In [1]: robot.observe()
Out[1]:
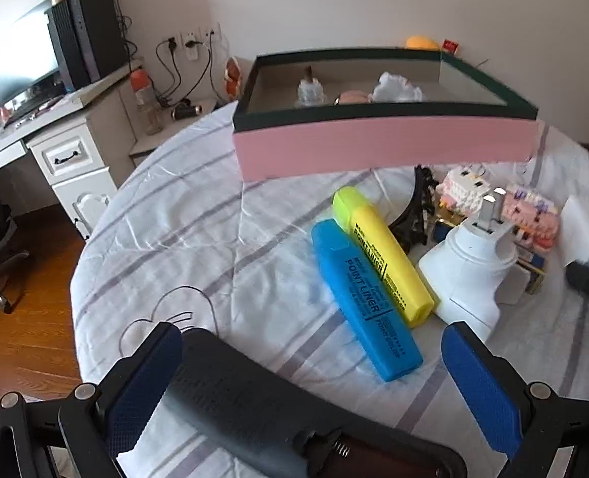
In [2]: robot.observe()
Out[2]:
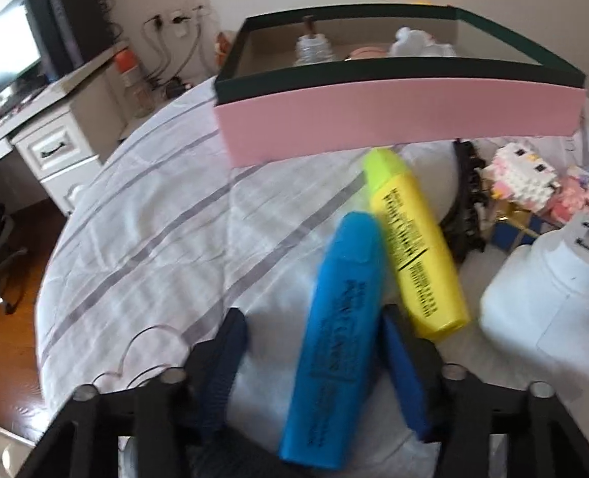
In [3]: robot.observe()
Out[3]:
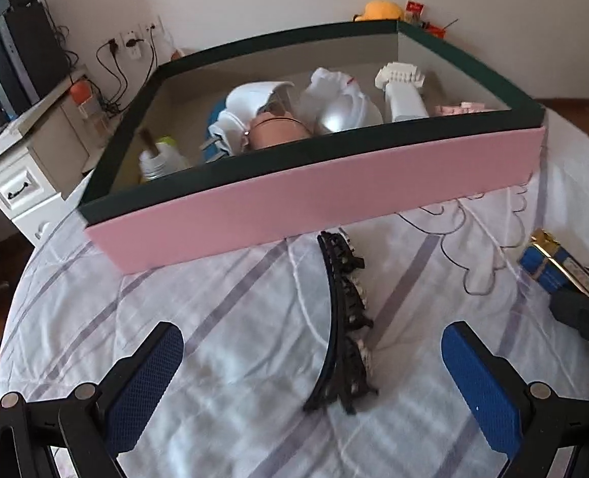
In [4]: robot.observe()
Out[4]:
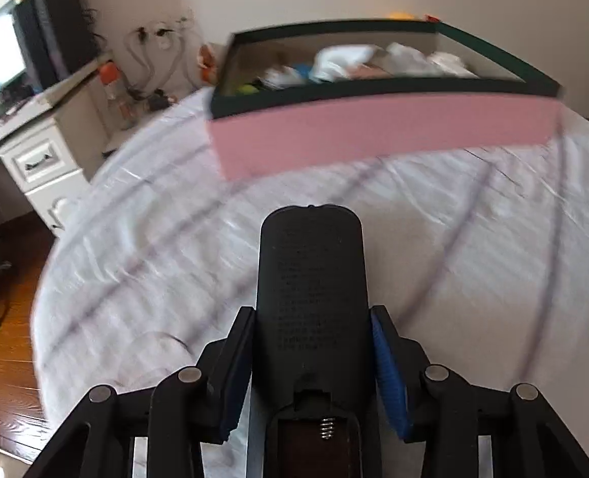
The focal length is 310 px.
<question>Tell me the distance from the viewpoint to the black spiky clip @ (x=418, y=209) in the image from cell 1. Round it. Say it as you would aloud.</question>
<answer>eight inches</answer>
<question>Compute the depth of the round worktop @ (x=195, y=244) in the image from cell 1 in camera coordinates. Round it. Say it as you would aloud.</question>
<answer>eight inches</answer>
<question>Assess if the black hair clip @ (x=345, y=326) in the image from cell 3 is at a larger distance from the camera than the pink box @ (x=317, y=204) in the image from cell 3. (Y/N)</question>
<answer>N</answer>
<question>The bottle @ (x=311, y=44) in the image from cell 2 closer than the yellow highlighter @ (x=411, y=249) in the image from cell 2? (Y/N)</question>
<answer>N</answer>
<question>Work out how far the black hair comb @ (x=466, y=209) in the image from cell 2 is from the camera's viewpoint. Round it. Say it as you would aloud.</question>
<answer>five inches</answer>
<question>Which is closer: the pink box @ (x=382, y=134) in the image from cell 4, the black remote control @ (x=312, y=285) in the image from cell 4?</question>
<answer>the black remote control</answer>
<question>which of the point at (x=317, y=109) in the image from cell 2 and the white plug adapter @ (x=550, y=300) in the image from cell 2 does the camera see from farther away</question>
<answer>the point at (x=317, y=109) in the image from cell 2</answer>
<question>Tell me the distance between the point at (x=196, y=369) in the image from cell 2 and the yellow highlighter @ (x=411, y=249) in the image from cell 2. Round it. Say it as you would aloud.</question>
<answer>three inches</answer>
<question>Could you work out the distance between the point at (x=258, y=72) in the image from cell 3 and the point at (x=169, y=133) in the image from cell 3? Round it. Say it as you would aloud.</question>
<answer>five inches</answer>
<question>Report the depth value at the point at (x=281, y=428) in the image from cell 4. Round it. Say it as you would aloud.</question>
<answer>three inches</answer>
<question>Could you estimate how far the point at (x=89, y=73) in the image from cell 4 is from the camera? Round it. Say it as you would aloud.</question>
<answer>thirty-two inches</answer>
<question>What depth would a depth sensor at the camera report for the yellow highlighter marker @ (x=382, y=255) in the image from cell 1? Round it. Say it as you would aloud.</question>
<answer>six inches</answer>
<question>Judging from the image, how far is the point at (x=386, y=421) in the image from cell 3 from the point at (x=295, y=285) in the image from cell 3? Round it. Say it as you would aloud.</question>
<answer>three inches</answer>
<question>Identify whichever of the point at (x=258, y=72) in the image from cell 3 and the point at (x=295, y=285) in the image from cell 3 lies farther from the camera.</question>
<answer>the point at (x=258, y=72) in the image from cell 3</answer>
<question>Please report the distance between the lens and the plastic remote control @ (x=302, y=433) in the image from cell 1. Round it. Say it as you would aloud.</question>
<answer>four inches</answer>
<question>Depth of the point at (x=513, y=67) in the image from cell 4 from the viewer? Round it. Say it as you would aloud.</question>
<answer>eight inches</answer>
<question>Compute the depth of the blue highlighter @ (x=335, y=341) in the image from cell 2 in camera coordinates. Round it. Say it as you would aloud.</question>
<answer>four inches</answer>
